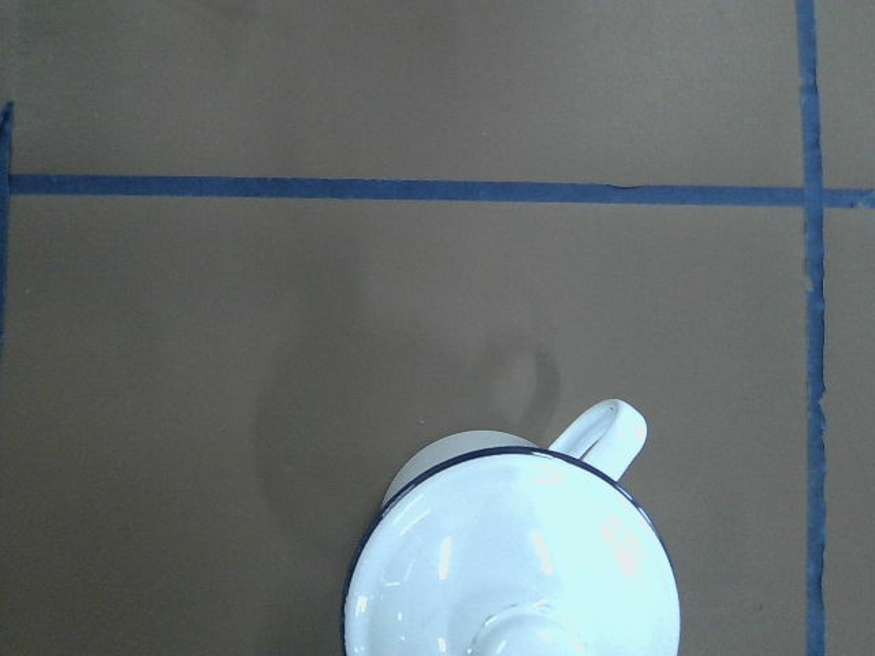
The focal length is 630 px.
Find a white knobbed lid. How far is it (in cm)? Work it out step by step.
Position in the image: (514, 552)
Edge pixels: (360, 551), (665, 551)
Span in the image = 665 - 360 = 305 px
Actual span ≈ 9.9 cm
Depth = focal length × actual span / span in the image = 630 × 9.9 / 305 = 20.4 cm
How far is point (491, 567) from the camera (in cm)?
20.0
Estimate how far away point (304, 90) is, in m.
0.312
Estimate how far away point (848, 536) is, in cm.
31.5
